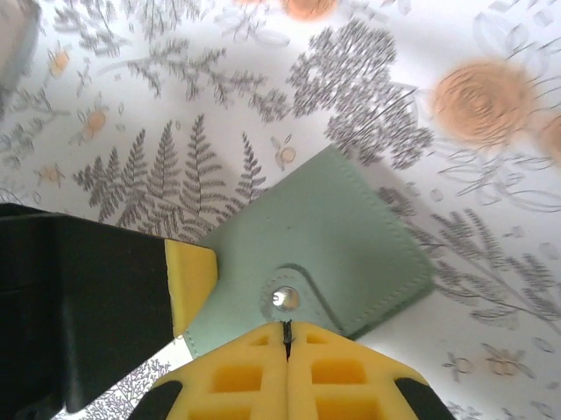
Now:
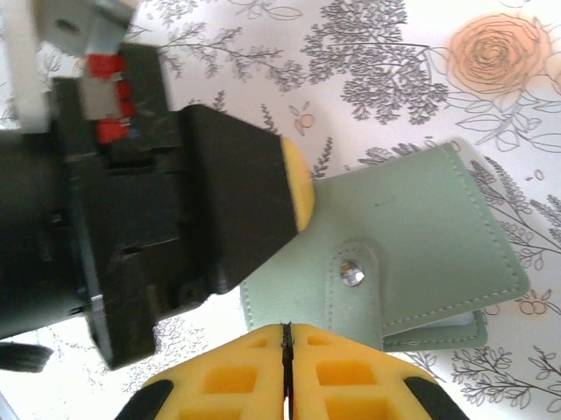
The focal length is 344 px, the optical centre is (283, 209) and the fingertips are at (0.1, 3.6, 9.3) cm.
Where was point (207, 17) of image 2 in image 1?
[190, 36]
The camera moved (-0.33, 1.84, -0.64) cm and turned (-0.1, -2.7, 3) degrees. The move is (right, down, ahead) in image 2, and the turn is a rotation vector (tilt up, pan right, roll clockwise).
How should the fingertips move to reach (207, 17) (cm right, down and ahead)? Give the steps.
In image 1: (190, 36)
Lens distortion: small
Without the rotation = (190, 36) rotated by (0.1, 2.7, -3) degrees = (198, 42)
Shift in y = 42 − 17 = 25 px
Pixels from centre = 42 − 209 = -167 px
Depth = (focal length × move down − pixels from centre × move ahead) / shift = (344 × 1.84 − (-167) × (-0.64)) / 25 = (632.96 − 106.88) / 25 = 526.08 / 25 = 21.0 cm
Right of the camera ≈ -4.7 cm
Down from the camera ≈ -11.9 cm
From the fingertips = (right, down, depth) − fingertips = (-4.7, -11.9, 21.0) − (0.1, 3.6, 9.3) = (-4.8, -15.5, 11.7) cm
Between the fingers? no
